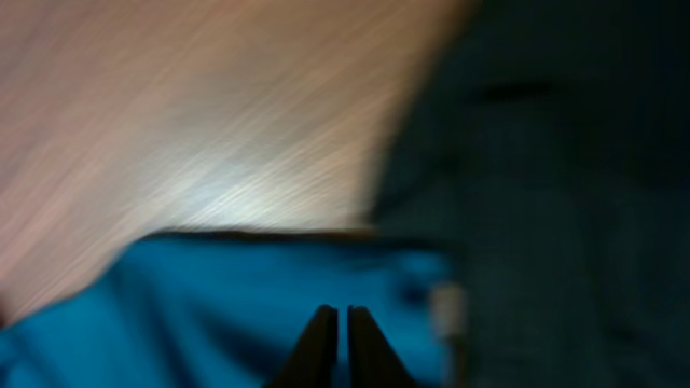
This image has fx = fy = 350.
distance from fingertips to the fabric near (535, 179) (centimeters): 11
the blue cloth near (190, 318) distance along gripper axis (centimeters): 11
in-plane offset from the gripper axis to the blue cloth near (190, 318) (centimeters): left: 11; down: 11
